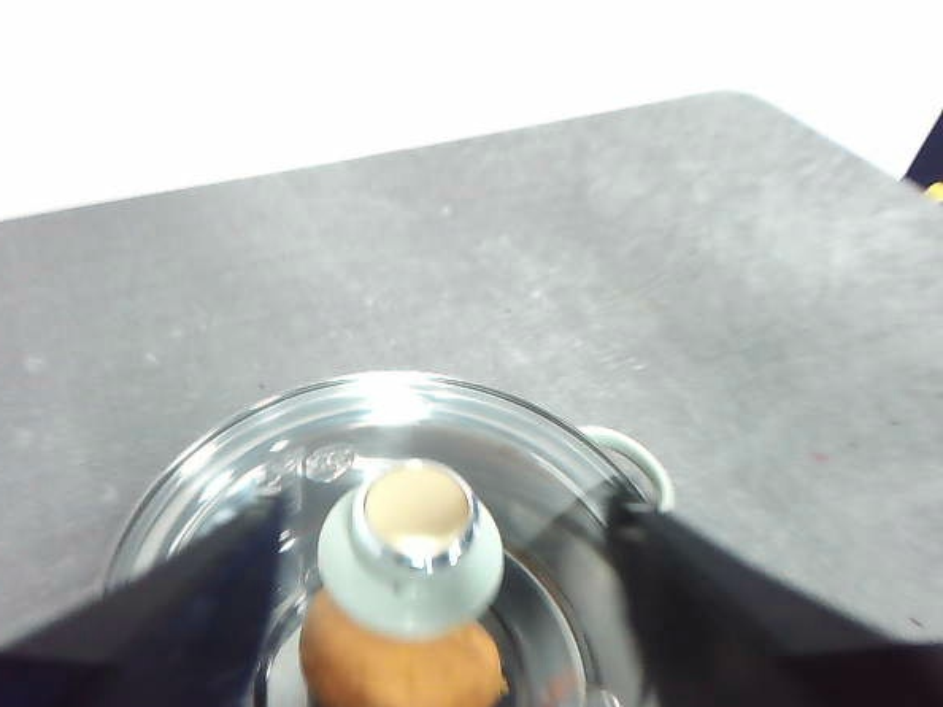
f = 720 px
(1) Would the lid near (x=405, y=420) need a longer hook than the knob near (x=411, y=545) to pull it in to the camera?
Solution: Yes.
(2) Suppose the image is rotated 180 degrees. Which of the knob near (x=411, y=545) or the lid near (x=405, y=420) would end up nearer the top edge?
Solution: The knob.
